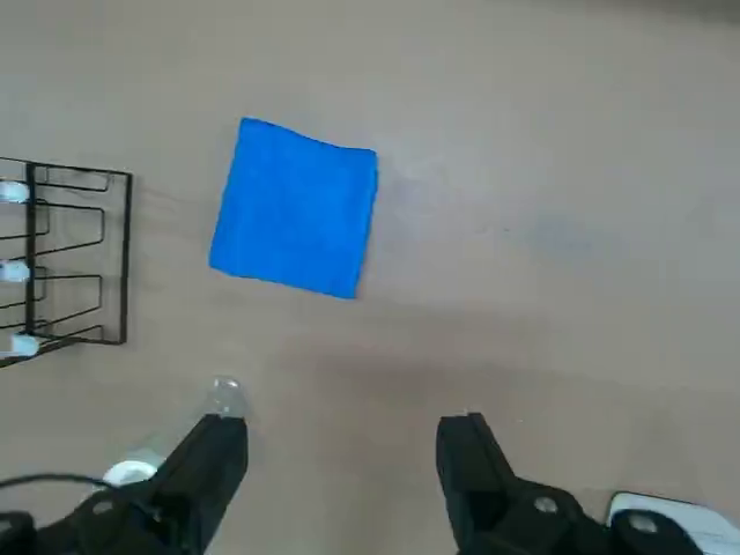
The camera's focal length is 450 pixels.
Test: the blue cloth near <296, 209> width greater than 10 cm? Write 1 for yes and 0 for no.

1

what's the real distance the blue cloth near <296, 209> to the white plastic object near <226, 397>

26.2 cm

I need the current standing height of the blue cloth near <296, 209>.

3.5 cm

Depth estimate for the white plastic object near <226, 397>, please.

58.4 cm

